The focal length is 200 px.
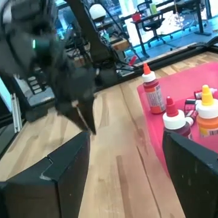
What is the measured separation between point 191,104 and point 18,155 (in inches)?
17.53

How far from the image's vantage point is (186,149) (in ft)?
0.28

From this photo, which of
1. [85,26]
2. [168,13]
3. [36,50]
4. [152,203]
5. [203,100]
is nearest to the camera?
[203,100]

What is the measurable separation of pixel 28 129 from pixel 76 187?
2.097ft

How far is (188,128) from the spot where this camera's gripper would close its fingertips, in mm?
165

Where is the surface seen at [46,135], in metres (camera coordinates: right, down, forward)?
(-0.180, 0.076, 0.574)

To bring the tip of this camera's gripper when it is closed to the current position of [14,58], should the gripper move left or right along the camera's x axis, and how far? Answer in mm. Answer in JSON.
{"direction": "left", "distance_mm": 147}

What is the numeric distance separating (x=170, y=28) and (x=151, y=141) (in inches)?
152.21

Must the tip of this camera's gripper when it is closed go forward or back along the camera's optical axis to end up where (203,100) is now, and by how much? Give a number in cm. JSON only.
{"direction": "forward", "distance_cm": 13.3}

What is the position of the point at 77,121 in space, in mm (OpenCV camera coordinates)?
(-59, 23, 373)

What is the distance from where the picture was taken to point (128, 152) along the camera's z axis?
0.37 m

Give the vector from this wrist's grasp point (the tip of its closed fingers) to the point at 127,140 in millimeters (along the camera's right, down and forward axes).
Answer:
(26, 46, 302)

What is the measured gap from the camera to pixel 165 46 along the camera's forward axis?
3.61 metres

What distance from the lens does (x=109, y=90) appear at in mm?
720

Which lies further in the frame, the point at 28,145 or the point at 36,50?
the point at 28,145

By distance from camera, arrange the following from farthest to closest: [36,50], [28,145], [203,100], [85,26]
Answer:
1. [85,26]
2. [28,145]
3. [36,50]
4. [203,100]

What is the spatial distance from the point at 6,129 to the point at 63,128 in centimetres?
35.0

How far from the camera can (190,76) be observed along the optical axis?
0.46 metres

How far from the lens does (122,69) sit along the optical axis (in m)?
0.77

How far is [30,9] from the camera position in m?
0.32

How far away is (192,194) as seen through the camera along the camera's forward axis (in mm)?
80

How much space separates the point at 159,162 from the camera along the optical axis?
32.4 cm

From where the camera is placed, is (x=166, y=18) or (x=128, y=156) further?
(x=166, y=18)

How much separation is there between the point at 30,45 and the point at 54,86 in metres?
0.09

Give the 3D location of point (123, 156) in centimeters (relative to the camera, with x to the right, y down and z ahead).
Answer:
(2.7, 9.0, 36.8)

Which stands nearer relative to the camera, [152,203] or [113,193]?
[152,203]

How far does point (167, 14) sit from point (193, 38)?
657mm
